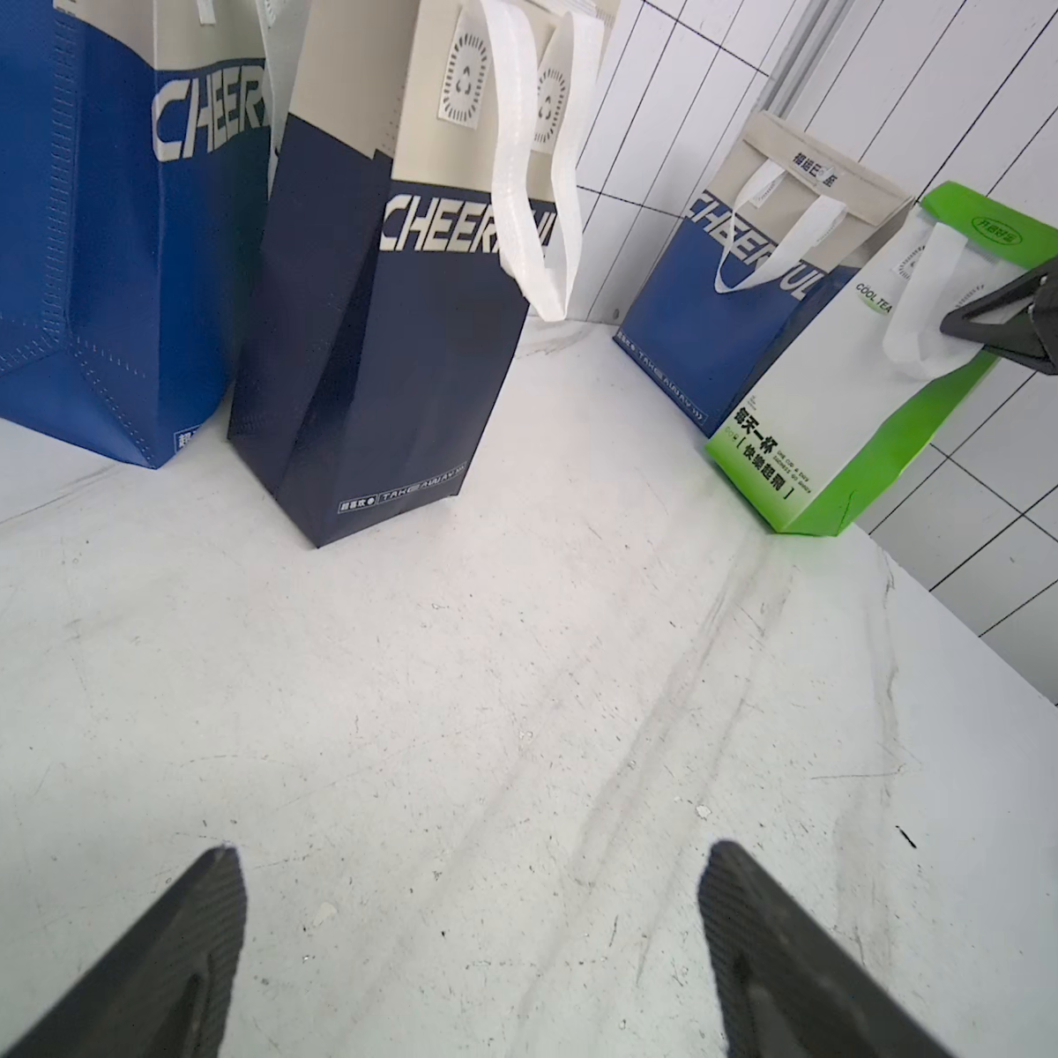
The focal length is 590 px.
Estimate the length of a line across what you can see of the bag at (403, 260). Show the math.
Physical span ≈ 14.9 cm
Endpoints: (265, 234), (568, 291)
Apparent span = √((568 − 265)² + (291 − 234)²) = 308 px
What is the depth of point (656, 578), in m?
0.44
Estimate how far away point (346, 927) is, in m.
0.22
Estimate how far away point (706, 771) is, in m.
0.33
